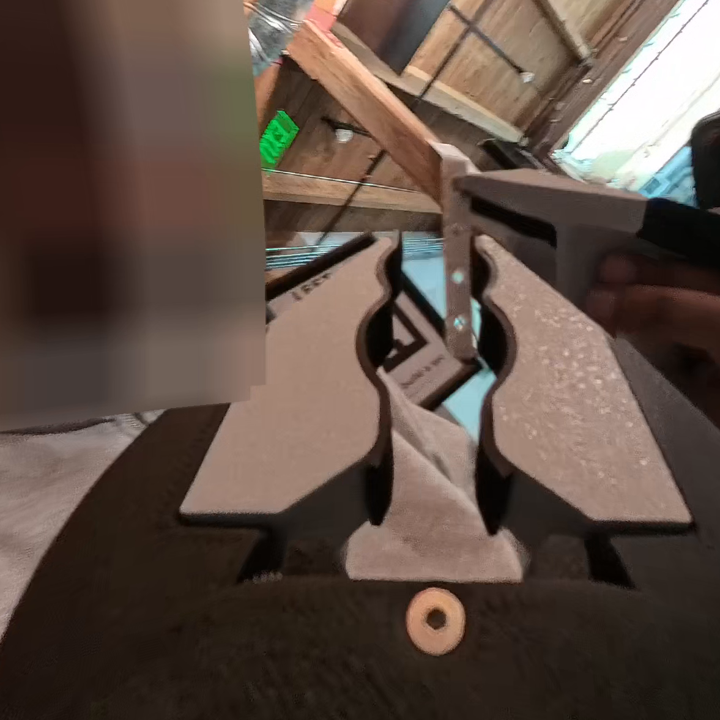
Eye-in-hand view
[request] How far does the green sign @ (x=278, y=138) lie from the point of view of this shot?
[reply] 312.2 cm
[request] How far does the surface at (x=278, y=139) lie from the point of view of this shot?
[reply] 312.3 cm
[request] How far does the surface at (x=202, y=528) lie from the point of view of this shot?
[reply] 7.1 cm
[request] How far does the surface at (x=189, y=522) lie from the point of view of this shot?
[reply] 7.1 cm
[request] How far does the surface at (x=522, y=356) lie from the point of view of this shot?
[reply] 8.7 cm
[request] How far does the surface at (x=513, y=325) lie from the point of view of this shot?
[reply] 9.4 cm
